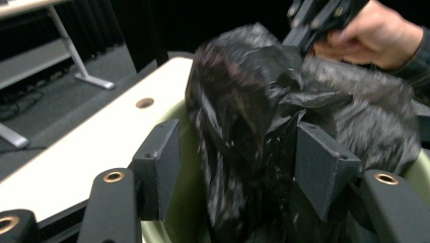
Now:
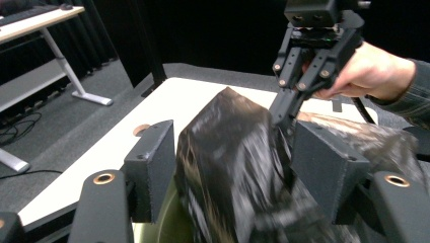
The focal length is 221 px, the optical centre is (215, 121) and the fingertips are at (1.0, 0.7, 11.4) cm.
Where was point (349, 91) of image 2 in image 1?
[357, 53]
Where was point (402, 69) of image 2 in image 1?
[411, 30]
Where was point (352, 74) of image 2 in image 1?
[362, 26]
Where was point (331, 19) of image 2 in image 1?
out of view
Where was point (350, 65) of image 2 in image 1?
[361, 15]
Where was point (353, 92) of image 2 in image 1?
[360, 56]
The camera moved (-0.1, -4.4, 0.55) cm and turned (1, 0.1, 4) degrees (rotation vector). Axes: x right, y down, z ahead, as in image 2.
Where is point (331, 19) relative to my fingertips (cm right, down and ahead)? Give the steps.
Match in image 1: out of view, so can't triangulate
Estimated depth ≈ 18.6 cm
Right of the camera ≈ 9.9 cm
Down from the camera ≈ -8.7 cm
Offset = (right, down, depth) − fingertips = (9.9, -8.7, 18.6) − (1.0, 0.7, 11.4) = (8.9, -9.4, 7.2) cm
Between the fingers? no
